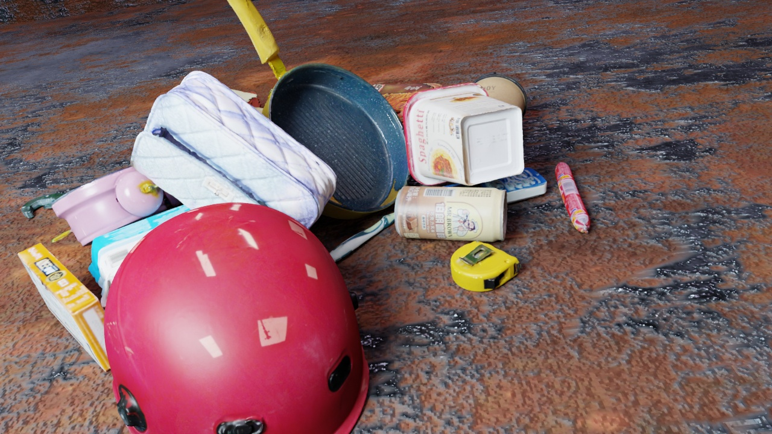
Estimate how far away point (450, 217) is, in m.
0.574
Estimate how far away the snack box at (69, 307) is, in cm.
53.3
